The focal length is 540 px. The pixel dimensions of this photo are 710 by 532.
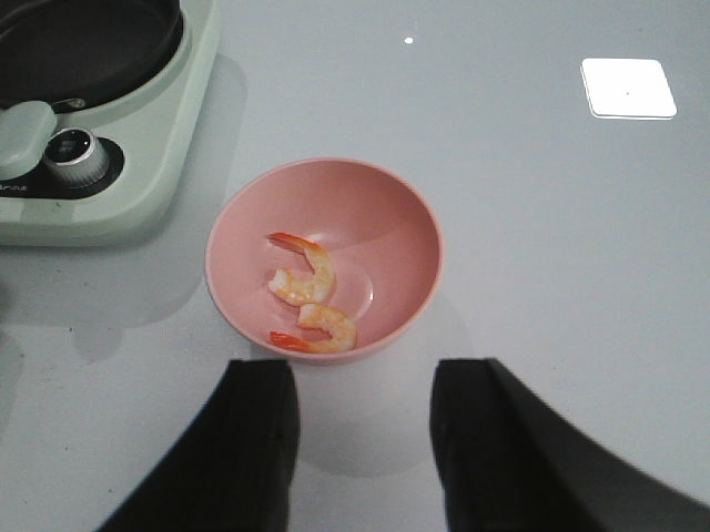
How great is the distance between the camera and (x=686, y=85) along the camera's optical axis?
0.46 metres

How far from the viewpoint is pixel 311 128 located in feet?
1.46

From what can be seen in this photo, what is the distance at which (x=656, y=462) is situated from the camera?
0.30m

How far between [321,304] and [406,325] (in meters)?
0.08

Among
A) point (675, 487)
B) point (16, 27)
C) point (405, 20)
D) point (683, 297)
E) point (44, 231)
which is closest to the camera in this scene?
point (675, 487)

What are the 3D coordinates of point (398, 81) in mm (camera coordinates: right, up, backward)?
(41, 148, -472)

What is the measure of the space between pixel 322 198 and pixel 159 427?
0.17m

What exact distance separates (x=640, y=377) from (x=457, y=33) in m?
0.34

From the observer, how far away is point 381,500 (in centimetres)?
29.5

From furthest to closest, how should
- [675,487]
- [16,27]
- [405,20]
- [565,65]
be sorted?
[405,20]
[565,65]
[16,27]
[675,487]

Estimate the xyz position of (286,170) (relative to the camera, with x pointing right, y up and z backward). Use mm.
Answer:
(-41, 52, -342)

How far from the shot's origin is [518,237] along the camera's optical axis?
382 millimetres

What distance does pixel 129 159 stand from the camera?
0.35 metres

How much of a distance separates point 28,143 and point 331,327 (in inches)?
7.79

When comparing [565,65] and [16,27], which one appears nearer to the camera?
[16,27]

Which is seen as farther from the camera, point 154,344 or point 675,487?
point 154,344

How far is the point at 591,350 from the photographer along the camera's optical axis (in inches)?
13.24

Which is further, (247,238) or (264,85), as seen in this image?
(264,85)

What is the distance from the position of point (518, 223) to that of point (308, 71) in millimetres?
228

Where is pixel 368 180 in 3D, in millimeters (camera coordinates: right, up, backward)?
(11, 46, -345)

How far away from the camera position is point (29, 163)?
300 mm

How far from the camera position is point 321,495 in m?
0.30

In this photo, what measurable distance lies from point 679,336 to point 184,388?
0.998 ft
